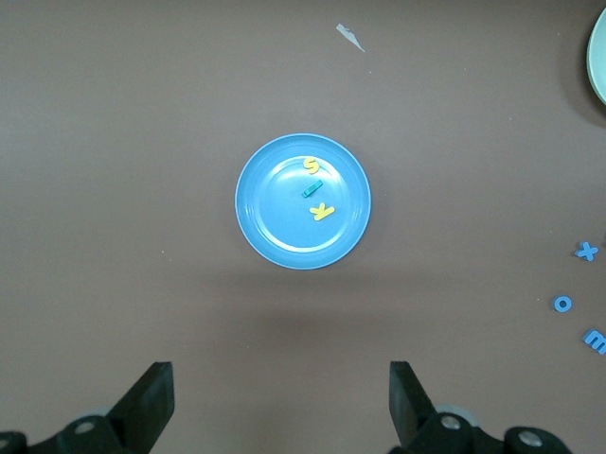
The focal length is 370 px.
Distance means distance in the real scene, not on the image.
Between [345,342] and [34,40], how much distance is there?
662 millimetres

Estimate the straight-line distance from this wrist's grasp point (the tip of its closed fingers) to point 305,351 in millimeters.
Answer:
436

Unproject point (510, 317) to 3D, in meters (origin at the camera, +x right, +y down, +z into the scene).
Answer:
(0.316, 0.133, 0.562)

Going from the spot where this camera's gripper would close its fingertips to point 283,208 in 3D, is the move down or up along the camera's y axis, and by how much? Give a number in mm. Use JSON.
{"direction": "up", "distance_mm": 96}

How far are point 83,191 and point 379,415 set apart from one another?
1.931ft

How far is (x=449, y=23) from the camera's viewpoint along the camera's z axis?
523 mm

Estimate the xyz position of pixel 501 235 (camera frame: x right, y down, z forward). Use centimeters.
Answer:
(29.5, 0.6, 55.0)

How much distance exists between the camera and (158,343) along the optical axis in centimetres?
59.1

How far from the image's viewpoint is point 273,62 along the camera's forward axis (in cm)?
53.9

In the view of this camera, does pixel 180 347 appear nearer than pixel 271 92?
No

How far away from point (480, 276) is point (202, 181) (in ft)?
1.476

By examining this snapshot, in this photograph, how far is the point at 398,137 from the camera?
543mm

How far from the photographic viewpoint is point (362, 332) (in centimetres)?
57.4

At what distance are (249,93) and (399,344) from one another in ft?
1.471

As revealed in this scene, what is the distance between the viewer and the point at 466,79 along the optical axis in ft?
1.739

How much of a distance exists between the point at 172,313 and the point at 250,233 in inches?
7.35

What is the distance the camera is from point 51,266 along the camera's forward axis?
0.586 meters

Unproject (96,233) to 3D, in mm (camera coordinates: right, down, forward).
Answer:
(-332, 3, 577)

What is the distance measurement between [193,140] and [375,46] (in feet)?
0.992

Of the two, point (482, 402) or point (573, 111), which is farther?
point (482, 402)

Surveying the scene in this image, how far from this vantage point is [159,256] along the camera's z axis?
1.891 feet

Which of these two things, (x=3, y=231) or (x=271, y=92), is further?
(x=3, y=231)

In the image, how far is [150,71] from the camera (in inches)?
21.57

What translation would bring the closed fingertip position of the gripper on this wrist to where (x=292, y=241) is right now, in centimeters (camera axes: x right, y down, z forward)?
(-1.1, -4.6, 39.2)

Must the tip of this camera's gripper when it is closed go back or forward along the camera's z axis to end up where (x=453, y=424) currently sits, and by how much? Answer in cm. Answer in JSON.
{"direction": "back", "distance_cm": 6.2}
